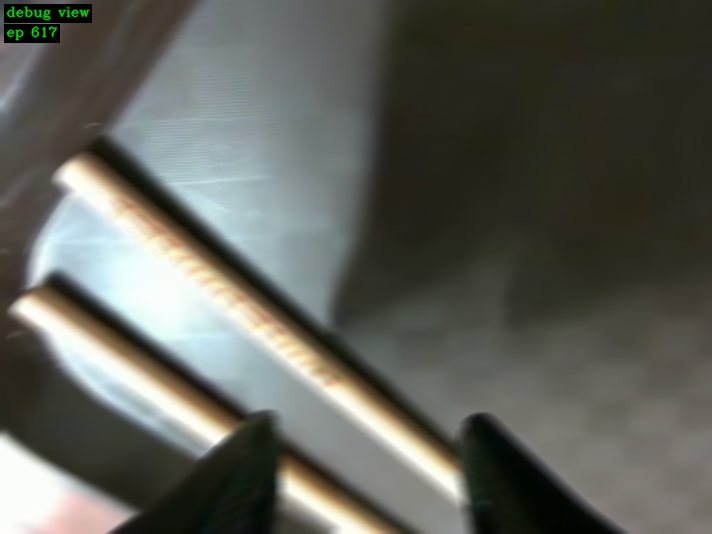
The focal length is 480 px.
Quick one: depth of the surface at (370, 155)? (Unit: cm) 10 cm.
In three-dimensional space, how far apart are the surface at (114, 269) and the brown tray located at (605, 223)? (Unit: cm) 11 cm.
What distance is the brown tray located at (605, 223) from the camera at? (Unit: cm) 11 cm.
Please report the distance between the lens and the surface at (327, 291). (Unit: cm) 11 cm.
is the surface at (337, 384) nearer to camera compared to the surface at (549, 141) No.
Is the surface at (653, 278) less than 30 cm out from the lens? Yes.
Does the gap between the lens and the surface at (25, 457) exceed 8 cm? Yes.
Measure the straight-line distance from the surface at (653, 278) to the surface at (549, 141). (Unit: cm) 4 cm.
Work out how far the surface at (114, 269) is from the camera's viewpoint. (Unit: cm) 11 cm.
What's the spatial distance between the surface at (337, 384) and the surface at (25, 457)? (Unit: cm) 8 cm.
